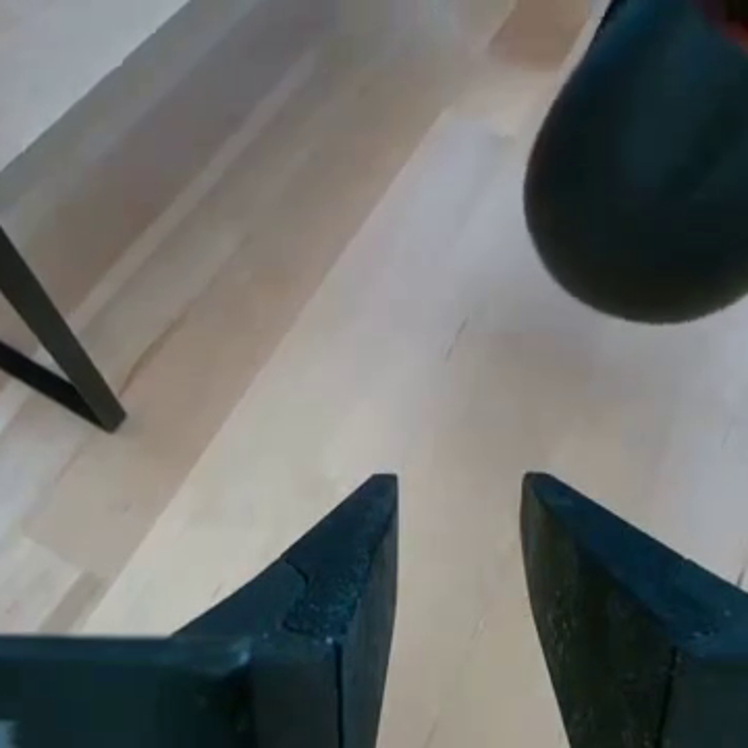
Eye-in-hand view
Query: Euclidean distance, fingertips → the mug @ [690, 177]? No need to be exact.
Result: 14 cm
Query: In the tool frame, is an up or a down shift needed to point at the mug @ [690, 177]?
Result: up
